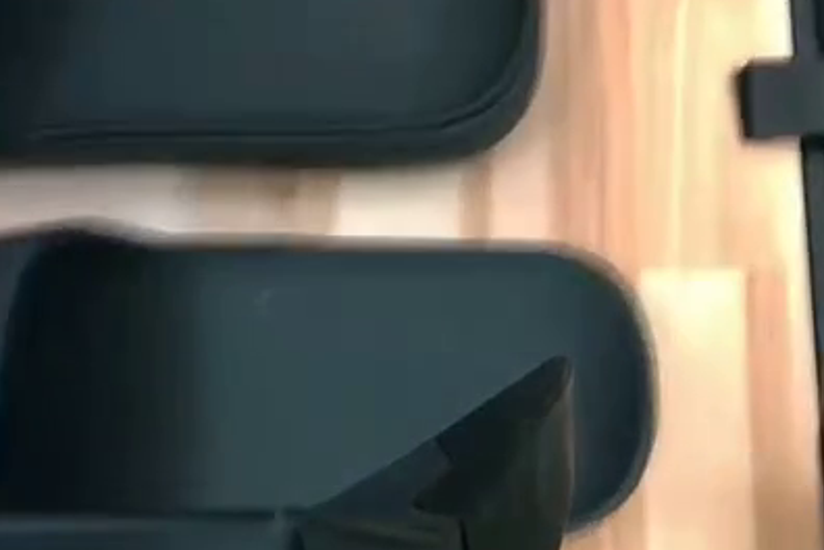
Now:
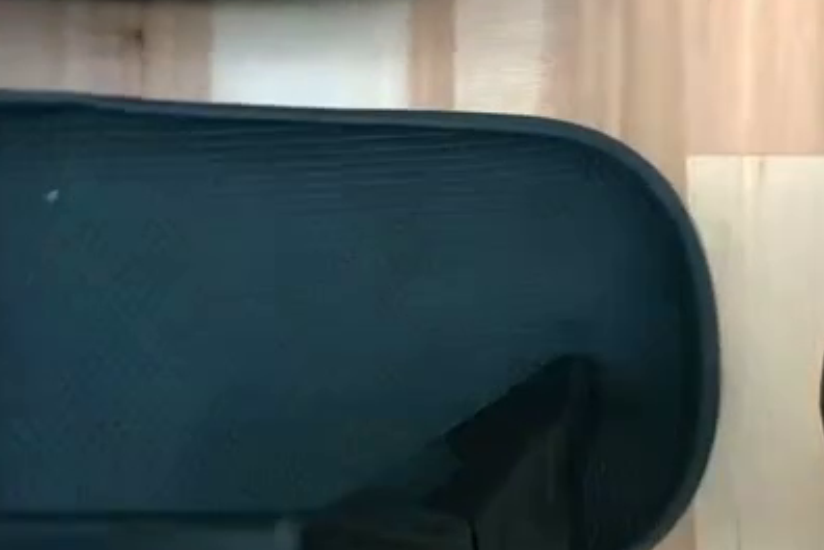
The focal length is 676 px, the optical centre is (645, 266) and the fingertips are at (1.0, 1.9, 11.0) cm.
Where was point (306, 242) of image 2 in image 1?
[398, 331]
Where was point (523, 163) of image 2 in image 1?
[536, 279]
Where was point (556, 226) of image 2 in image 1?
[557, 317]
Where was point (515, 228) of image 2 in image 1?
[531, 319]
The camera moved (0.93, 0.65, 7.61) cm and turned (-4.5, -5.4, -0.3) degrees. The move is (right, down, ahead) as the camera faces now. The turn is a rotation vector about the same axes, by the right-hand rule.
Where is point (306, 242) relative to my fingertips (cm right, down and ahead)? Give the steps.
Match in image 1: (398, 331)
Lens distortion: small
With the camera's turn undone = (398, 331) rotated by (4.5, 5.4, 0.3) degrees = (469, 275)
Disparity in x = 469 − 306 = 163 px
Pixels from centre = 469 − 645 = -176 px
Depth = (focal length × move right − pixels from centre × move ahead) ÷ disparity = (676 × 0.93 − (-176) × 7.61) ÷ 163 = (628.68 − (-1339.36)) ÷ 163 = 1968.04 ÷ 163 = 12.1 cm
Right of the camera = (x − centre x) × depth ÷ focal length = (306 − 645) × 12.1 ÷ 676 = -6.1 cm
Down from the camera = (y − centre y) × depth ÷ focal length = (242 − 266) × 12.1 ÷ 676 = -0.4 cm
Offset = (right, down, depth) − fingertips = (-6.1, -0.4, 12.1) − (1.0, 1.9, 11.0) = (-7.1, -2.3, 1.1) cm
Between the fingers? no
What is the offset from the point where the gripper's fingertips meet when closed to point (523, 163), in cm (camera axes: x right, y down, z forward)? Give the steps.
Match in image 1: (536, 279)
Lens distortion: small
With the camera's turn undone = (536, 279) rotated by (4.5, 5.4, 0.3) degrees = (601, 226)
Disparity in x = 601 − 523 = 78 px
Pixels from centre = 601 − 645 = -44 px
Depth = (focal length × move right − pixels from centre × move ahead) ÷ disparity = (676 × 0.93 − (-44) × 7.61) ÷ 78 = (628.68 − (-334.84)) ÷ 78 = 963.52 ÷ 78 = 12.4 cm
Right of the camera = (x − centre x) × depth ÷ focal length = (523 − 645) × 12.4 ÷ 676 = -2.2 cm
Down from the camera = (y − centre y) × depth ÷ focal length = (163 − 266) × 12.4 ÷ 676 = -1.9 cm
Offset = (right, down, depth) − fingertips = (-2.2, -1.9, 12.4) − (1.0, 1.9, 11.0) = (-3.2, -3.8, 1.4) cm
Between the fingers? no
